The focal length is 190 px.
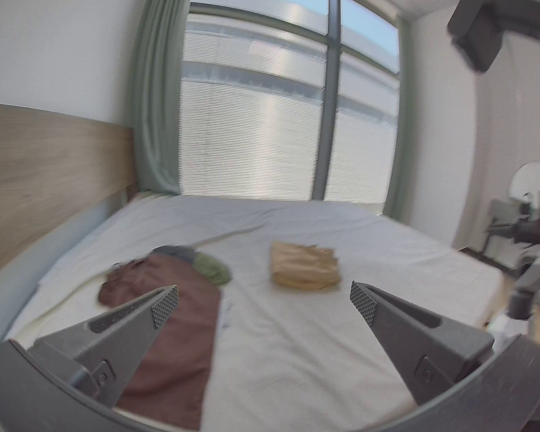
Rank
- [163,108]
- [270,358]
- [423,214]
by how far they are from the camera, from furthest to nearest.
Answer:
[423,214], [163,108], [270,358]

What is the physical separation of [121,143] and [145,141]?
0.560ft

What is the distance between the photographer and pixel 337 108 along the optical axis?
5.060 ft

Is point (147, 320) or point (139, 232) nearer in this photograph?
point (147, 320)

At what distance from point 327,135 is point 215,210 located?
1.224 metres

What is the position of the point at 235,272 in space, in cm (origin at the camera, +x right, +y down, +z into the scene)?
(-11.1, 18.4, 58.5)

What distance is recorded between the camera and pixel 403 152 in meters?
1.762

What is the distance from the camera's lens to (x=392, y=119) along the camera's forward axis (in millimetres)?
1745

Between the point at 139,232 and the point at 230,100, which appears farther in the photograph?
the point at 230,100

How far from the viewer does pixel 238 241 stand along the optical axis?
77.6 centimetres

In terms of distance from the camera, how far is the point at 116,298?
314 mm

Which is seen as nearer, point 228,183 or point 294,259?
point 294,259

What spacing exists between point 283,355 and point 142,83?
1534mm

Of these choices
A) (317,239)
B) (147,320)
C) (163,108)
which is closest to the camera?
(147,320)

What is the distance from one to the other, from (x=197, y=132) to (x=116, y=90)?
0.655 meters

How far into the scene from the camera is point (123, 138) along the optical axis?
87.2cm

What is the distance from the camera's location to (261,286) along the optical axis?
1.778ft

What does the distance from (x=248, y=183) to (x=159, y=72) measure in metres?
1.105

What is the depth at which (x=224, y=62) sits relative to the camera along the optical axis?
1157 mm

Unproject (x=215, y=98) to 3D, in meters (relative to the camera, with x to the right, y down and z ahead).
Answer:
(-0.425, -0.918, 1.232)

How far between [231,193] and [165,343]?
133.8cm

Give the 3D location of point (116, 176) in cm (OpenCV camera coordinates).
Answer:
(-87.5, -20.6, 83.4)

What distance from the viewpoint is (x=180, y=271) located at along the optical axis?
0.465 meters
